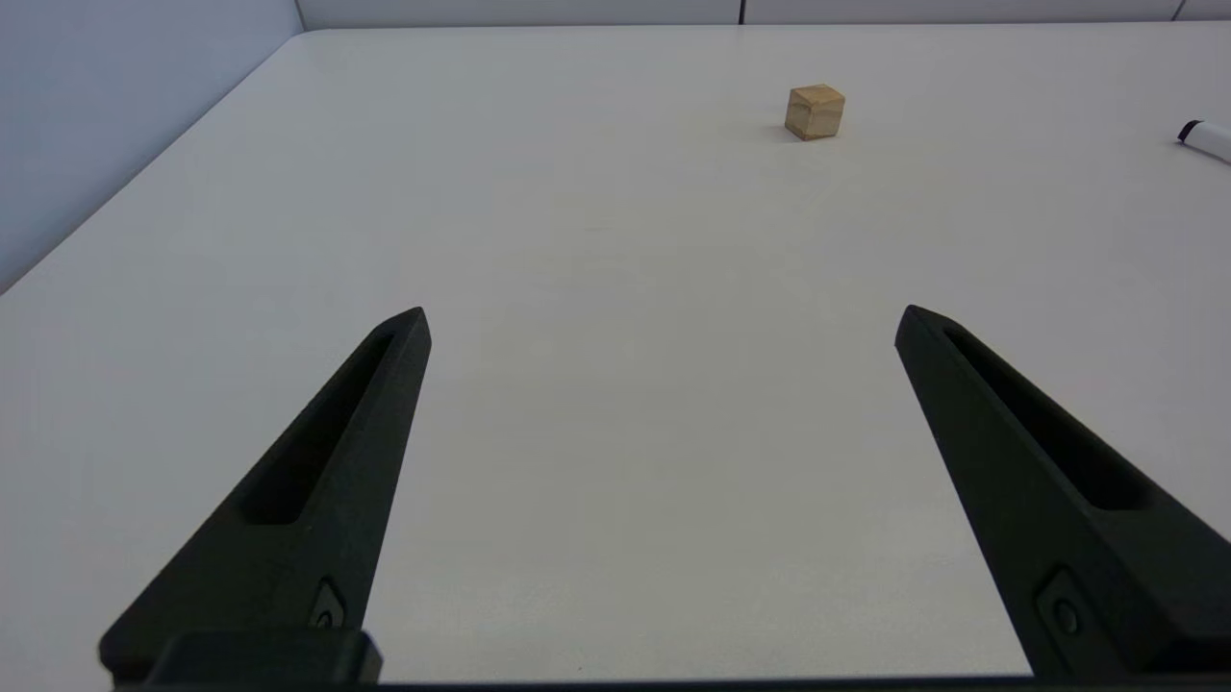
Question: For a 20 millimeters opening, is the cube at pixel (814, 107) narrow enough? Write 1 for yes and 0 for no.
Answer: 0

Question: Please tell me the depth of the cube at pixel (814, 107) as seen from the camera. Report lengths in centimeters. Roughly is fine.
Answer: about 38 centimeters

